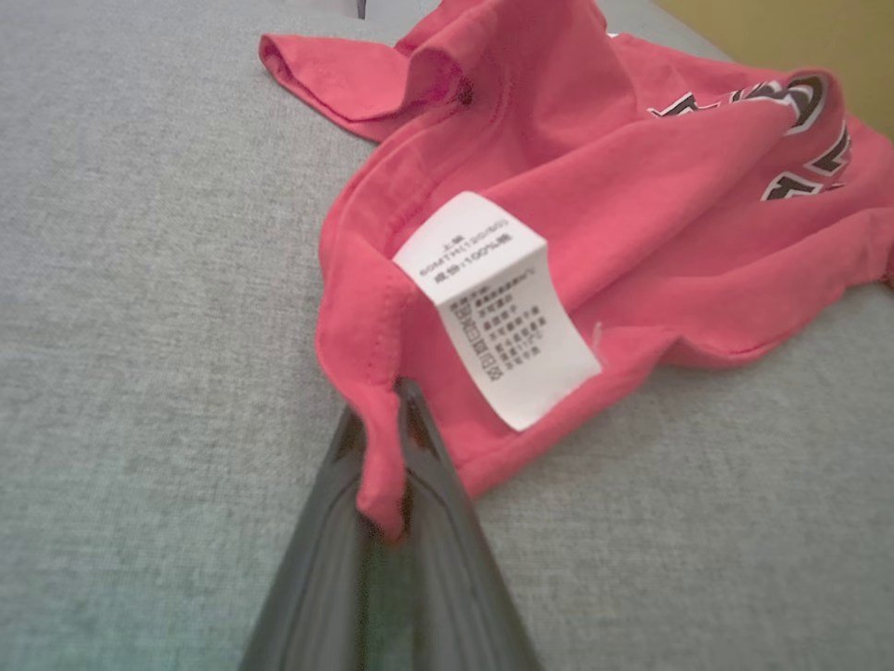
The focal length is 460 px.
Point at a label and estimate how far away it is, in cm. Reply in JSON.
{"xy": [495, 308], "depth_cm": 9.6}
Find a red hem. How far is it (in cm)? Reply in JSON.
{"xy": [386, 438], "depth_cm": 8.0}
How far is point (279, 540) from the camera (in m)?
0.081
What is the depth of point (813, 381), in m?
0.133
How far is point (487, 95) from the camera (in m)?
0.149
